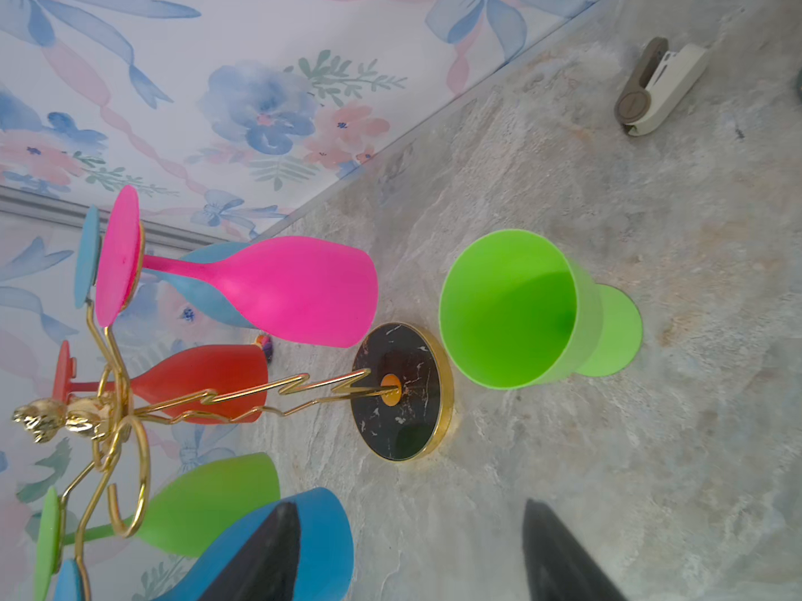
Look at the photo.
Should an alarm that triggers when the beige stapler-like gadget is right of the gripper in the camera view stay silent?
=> no
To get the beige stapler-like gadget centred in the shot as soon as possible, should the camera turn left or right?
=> right
